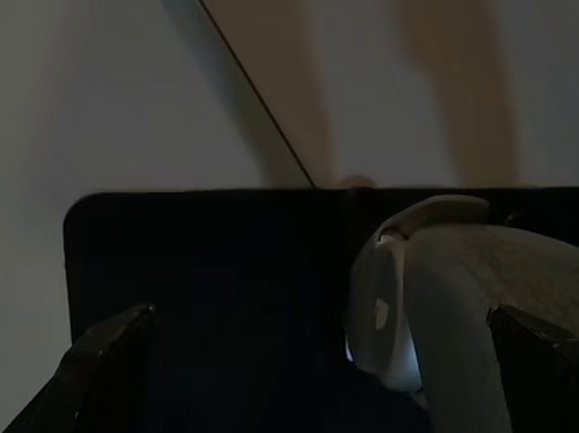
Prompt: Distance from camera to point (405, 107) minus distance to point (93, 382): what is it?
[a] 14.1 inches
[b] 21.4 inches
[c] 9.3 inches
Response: b

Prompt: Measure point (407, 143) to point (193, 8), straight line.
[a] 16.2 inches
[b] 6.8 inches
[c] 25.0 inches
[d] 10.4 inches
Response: d

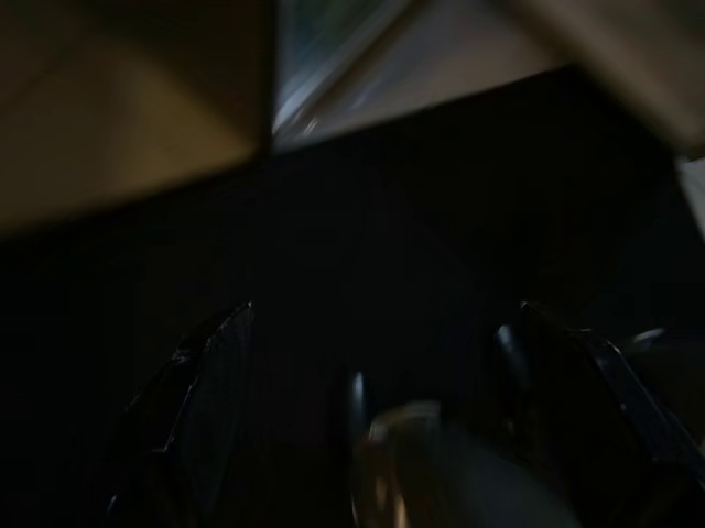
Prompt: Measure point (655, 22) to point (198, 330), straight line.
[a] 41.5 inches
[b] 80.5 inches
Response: a

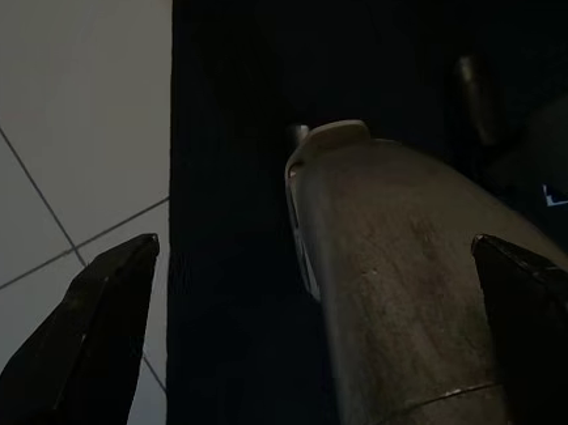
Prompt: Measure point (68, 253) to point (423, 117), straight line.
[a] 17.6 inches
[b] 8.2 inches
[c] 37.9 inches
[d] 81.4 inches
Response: a

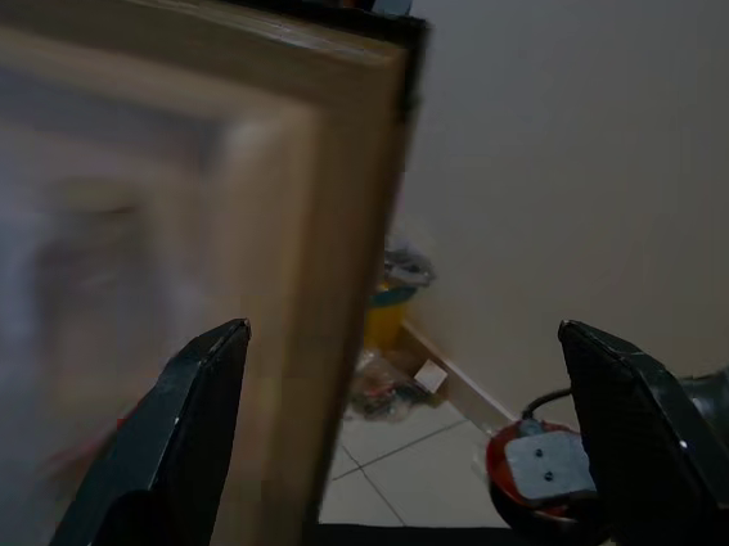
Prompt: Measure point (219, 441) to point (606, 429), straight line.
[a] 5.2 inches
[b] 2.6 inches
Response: b

